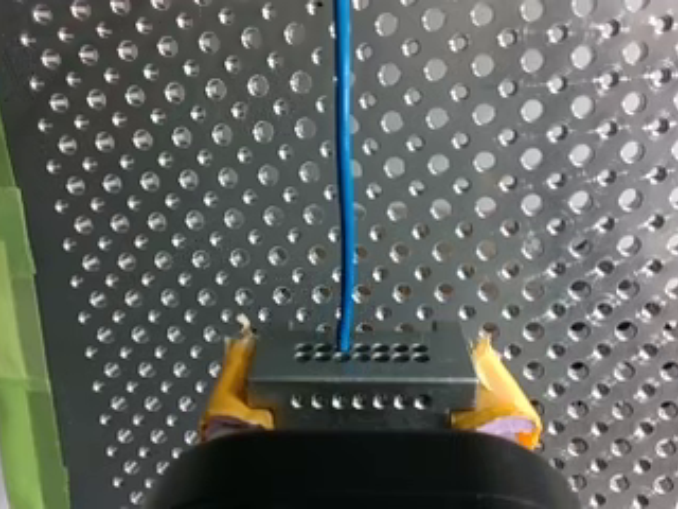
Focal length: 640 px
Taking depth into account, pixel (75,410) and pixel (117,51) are 0.196 m apart.
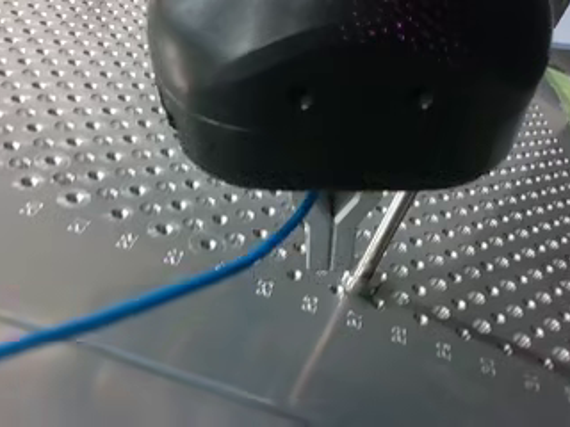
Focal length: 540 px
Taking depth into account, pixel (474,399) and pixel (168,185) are 0.165 m apart.
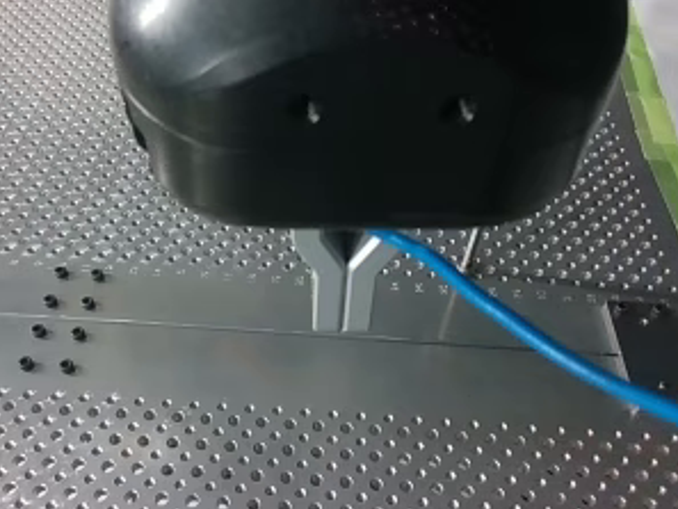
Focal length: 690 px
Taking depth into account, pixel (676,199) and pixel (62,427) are 0.574 m apart.
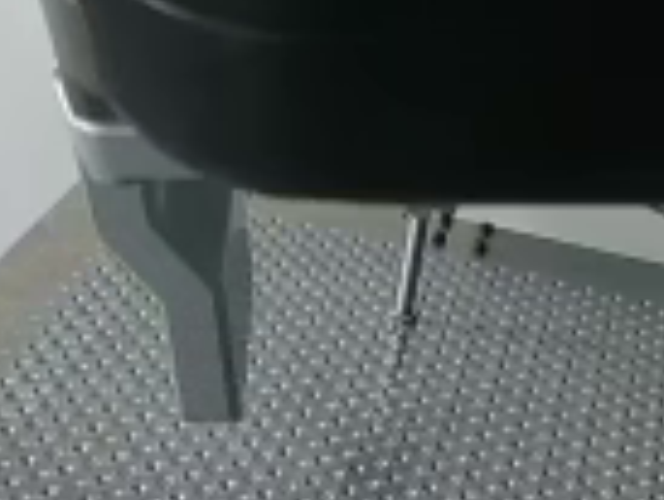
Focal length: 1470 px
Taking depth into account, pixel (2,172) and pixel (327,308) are 0.938 m apart.
